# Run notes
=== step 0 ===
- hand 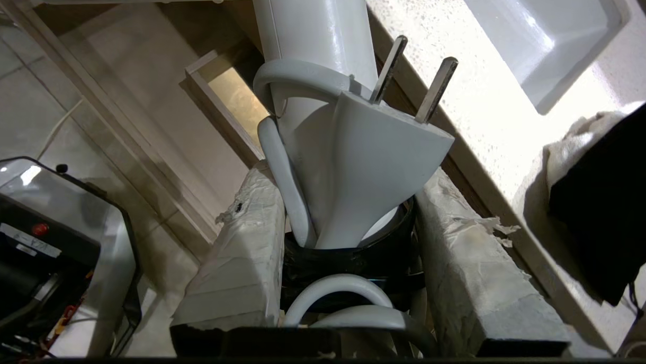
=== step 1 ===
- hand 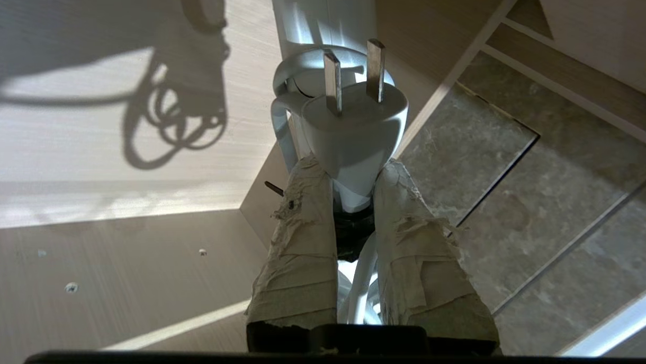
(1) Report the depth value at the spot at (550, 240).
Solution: about 12.4 inches
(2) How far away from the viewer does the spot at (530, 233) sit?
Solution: about 12.8 inches
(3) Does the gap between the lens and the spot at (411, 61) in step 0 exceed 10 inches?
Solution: yes
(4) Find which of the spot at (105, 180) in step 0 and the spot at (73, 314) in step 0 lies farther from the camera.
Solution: the spot at (105, 180) in step 0
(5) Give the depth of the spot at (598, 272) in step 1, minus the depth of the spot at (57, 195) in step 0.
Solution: -18.1 inches
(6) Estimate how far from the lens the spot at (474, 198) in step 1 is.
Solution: about 13.9 inches
